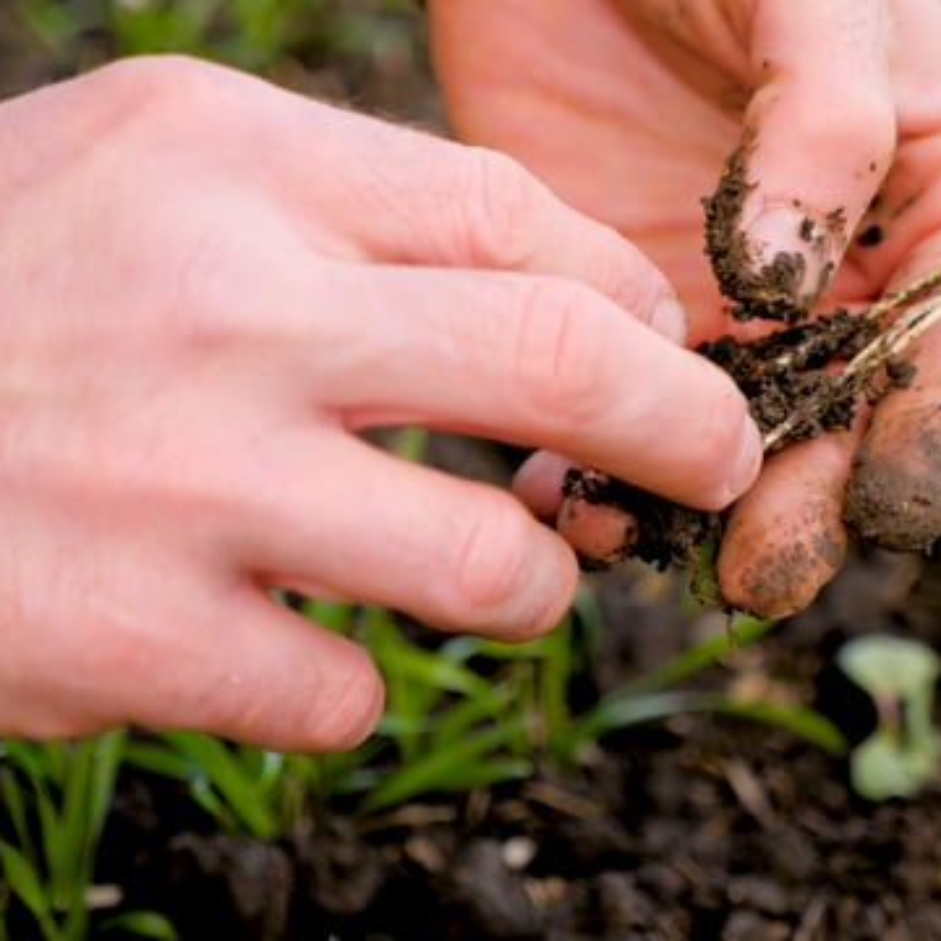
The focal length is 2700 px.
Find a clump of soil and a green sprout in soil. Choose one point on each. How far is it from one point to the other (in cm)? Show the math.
Clump of soil: at (759, 372), depth ≈ 45.8 cm
Green sprout in soil: at (897, 714), depth ≈ 55.5 cm
Difference in the image plane ≈ 7.7 cm
Depth difference = 55.5 − 45.8 = 9.7 cm
Straight-line distance = √(difference in the image plane² + depth difference²) = √(7.7² + 9.7²) = 12.4 cm
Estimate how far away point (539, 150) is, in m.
0.51
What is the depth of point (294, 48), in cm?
73.1
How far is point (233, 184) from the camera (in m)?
0.40
